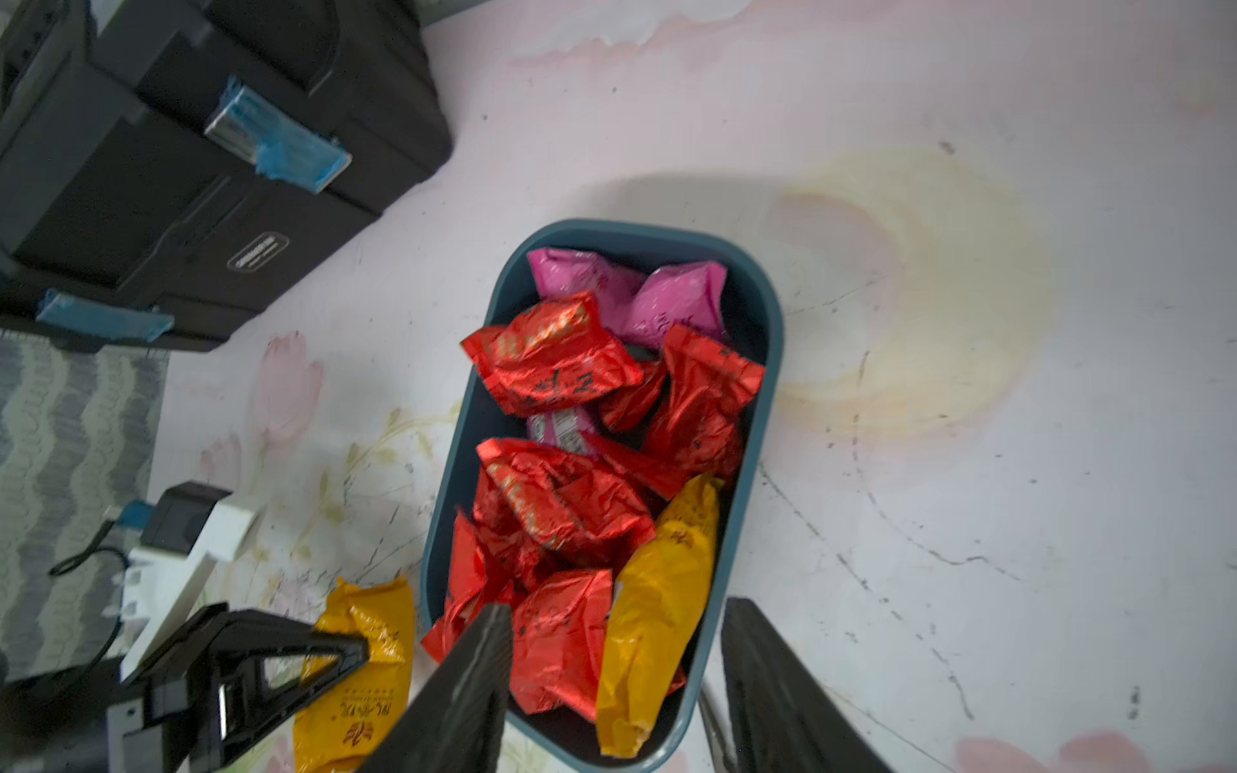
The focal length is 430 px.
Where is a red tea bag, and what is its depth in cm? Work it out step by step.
Pixel: (551, 361)
Endpoints: (529, 309), (573, 407)
Size in pixels = sqrt((573 - 529)**2 + (407 - 309)**2) = 107 px
Physical size ~ 5.4 cm
Distance from the camera = focal length * physical size / size in pixels = 430 * 5.4 / 107 = 21.7 cm
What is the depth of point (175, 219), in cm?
32.5
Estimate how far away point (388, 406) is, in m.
0.38
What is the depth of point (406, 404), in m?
0.37
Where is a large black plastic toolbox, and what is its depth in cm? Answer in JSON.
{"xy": [135, 216], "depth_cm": 31.1}
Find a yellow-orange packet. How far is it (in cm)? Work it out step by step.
Pixel: (663, 581)
Endpoints: (615, 596), (694, 629)
Size in pixels = sqrt((694 - 615)**2 + (629 - 596)**2) = 86 px
Physical size ~ 3.3 cm
Distance from the camera = focal length * physical size / size in pixels = 430 * 3.3 / 86 = 16.5 cm
